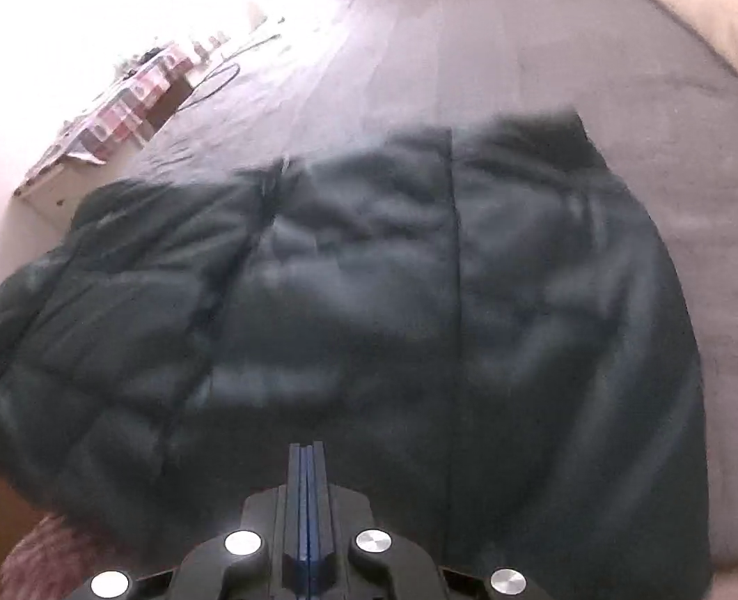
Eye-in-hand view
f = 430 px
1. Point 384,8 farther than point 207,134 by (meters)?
0.138
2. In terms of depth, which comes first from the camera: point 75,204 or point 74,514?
point 74,514
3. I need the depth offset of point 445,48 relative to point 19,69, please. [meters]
-0.784
